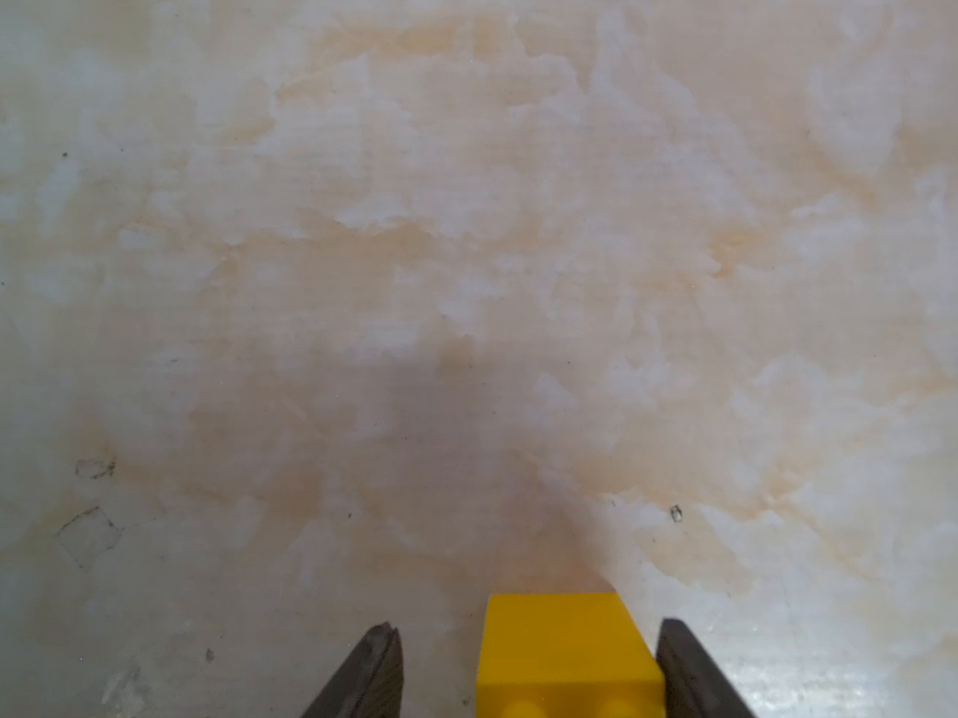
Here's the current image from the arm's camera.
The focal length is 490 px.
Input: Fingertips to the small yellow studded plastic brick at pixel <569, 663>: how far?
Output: 0.016 m
